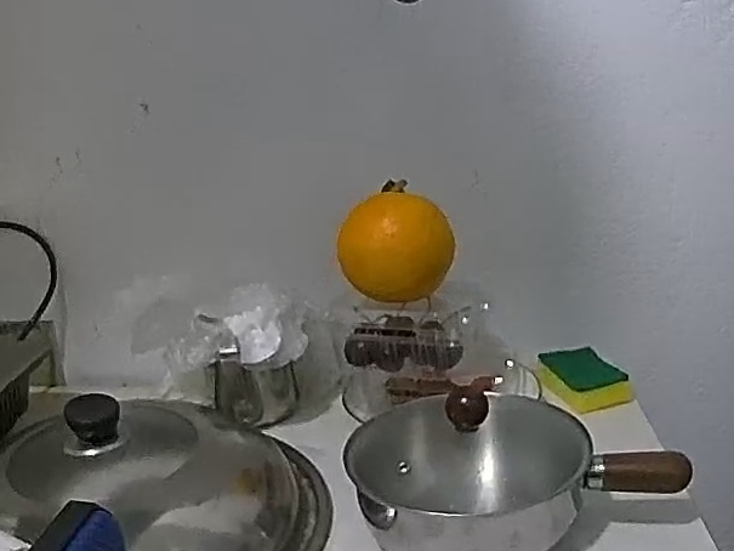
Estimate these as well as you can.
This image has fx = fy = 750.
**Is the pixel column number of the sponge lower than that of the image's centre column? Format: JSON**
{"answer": "no"}

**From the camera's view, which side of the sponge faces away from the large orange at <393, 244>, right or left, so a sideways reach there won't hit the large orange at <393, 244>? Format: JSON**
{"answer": "right"}

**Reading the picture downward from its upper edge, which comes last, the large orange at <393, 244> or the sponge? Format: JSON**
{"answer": "the sponge"}

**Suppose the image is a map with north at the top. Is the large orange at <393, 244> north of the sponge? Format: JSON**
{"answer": "yes"}

